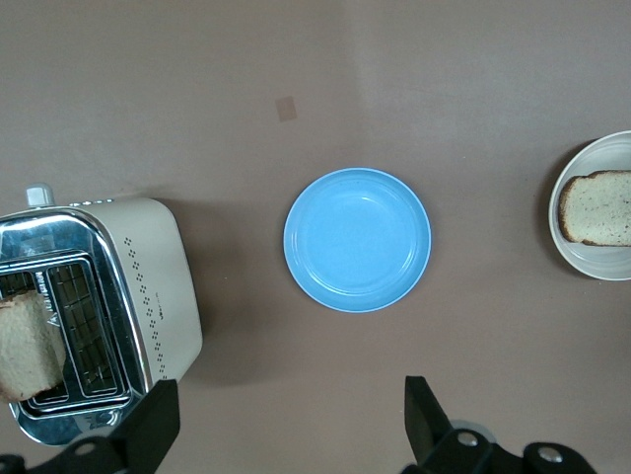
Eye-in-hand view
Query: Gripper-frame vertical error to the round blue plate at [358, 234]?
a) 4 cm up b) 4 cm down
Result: a
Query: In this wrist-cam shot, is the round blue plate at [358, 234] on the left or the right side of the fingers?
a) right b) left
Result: a
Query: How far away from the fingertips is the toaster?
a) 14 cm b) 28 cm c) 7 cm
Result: b
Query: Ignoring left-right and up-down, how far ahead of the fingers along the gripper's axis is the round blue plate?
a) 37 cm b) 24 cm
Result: a
